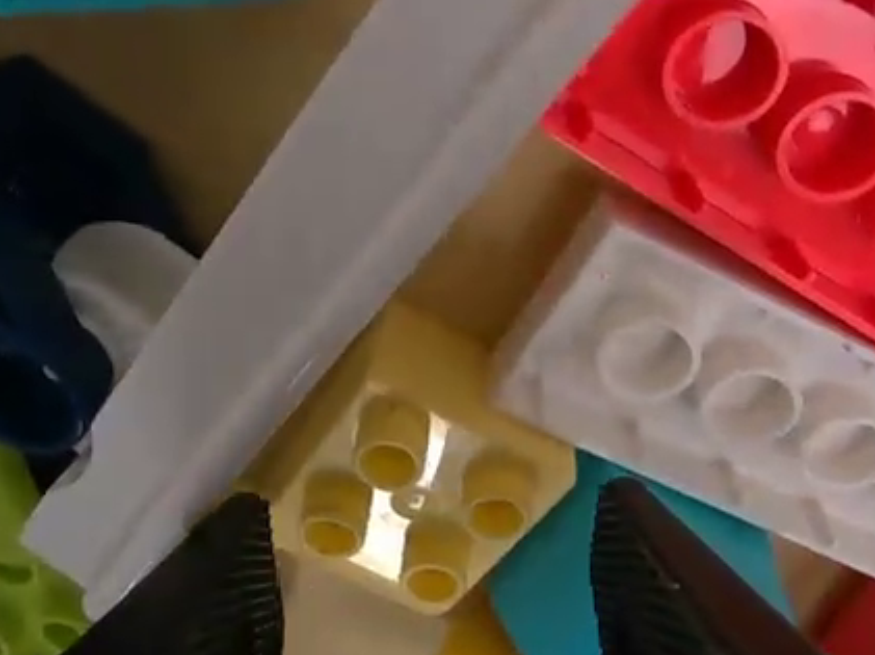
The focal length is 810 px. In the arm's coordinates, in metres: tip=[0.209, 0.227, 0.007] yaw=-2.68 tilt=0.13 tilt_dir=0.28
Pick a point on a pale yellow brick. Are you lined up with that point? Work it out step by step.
Pale yellow brick: pixel (464, 489)
Going straight down, the gripper lands at: (447, 454)
Error right in the picture ≈ 0.003 m
Error up in the picture ≈ -0.006 m
Picture right, in the arm's axes = (cos(yaw), sin(yaw)) = (cos(-2.68), sin(-2.68)) = (-0.895, -0.445)
Picture up, in the arm's axes = (-sin(yaw), cos(yaw)) = (0.445, -0.895)
Move = error right × picture right + error up × picture up = 0.003 × (-0.895, -0.445) + (-0.006) × (0.445, -0.895) = (-0.005, 0.004) m
New position = tip + move = (0.209, 0.227) + (-0.005, 0.004) = (0.204, 0.231) m
Distance to move = √((-0.005)² + 0.004²) = 0.006 m
Lined up (within 0.02 m)? 0.006 < 0.02, so yes
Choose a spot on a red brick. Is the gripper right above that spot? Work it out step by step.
Red brick: pixel (838, 136)
Going straight down, the gripper lands at: (447, 454)
Error right in the picture ≈ 0.045 m
Error up in the picture ≈ 0.043 m
Picture right, in the arm's axes = (cos(yaw), sin(yaw)) = (cos(-2.68), sin(-2.68)) = (-0.895, -0.445)
Picture up, in the arm's axes = (-sin(yaw), cos(yaw)) = (0.445, -0.895)
Move = error right × picture right + error up × picture up = 0.045 × (-0.895, -0.445) + 0.043 × (0.445, -0.895) = (-0.021, -0.059) m
New position = tip + move = (0.209, 0.227) + (-0.021, -0.059) = (0.188, 0.168) m
Distance to move = √((-0.021)² + (-0.059)²) = 0.063 m
Lined up (within 0.02 m)? 0.063 ≥ 0.02, so no
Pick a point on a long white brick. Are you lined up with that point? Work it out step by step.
Long white brick: pixel (745, 404)
Going straight down, the gripper lands at: (447, 454)
Error right in the picture ≈ 0.039 m
Error up in the picture ≈ 0.005 m
Picture right, in the arm's axes = (cos(yaw), sin(yaw)) = (cos(-2.68), sin(-2.68)) = (-0.895, -0.445)
Picture up, in the arm's axes = (-sin(yaw), cos(yaw)) = (0.445, -0.895)
Move = error right × picture right + error up × picture up = 0.039 × (-0.895, -0.445) + 0.005 × (0.445, -0.895) = (-0.033, -0.022) m
New position = tip + move = (0.209, 0.227) + (-0.033, -0.022) = (0.176, 0.205) m
Distance to move = √((-0.033)² + (-0.022)²) = 0.040 m
Lined up (within 0.02 m)? 0.040 ≥ 0.02, so no
